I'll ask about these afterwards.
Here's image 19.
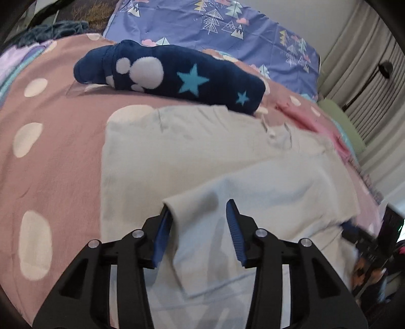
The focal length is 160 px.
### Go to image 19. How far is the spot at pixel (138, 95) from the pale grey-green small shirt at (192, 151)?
~5.9 inches

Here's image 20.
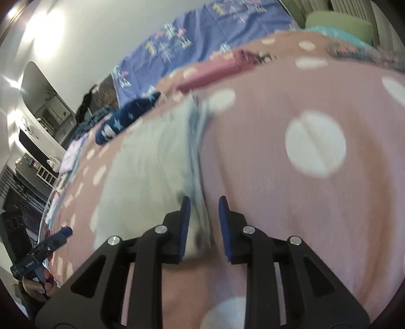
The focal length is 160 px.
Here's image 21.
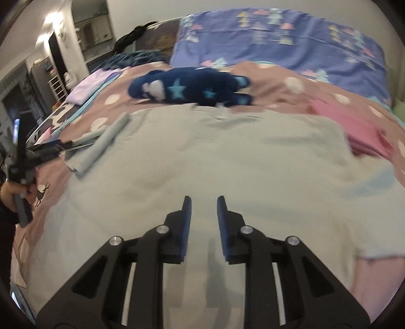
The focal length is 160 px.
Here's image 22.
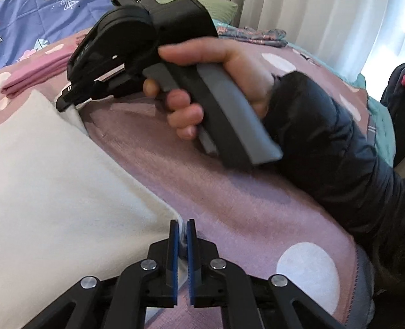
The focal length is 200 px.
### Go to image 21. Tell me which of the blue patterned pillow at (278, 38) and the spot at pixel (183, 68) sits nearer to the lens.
The spot at pixel (183, 68)

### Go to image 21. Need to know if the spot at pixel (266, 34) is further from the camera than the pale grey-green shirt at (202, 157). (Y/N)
Y

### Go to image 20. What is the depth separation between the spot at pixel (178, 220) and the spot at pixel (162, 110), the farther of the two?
~12.0 inches

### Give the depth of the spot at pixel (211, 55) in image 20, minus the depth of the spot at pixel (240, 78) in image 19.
24.2 inches

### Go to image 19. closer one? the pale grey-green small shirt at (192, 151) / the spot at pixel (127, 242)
The spot at pixel (127, 242)

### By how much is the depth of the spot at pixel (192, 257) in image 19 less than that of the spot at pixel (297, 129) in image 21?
4.0 inches

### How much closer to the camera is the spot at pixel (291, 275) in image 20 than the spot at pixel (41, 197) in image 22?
2.4 inches

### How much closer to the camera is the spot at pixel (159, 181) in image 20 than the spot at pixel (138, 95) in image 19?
1.3 inches

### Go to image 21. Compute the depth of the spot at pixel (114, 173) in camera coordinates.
~8.7 inches

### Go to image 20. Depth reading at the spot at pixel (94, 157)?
~25.7 inches

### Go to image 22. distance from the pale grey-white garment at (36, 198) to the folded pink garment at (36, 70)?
~9.9 inches

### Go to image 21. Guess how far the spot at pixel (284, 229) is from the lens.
~5.1 inches

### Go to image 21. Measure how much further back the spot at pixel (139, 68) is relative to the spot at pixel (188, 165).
~16.0 inches

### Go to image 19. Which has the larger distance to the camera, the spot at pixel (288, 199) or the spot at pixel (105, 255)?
The spot at pixel (288, 199)

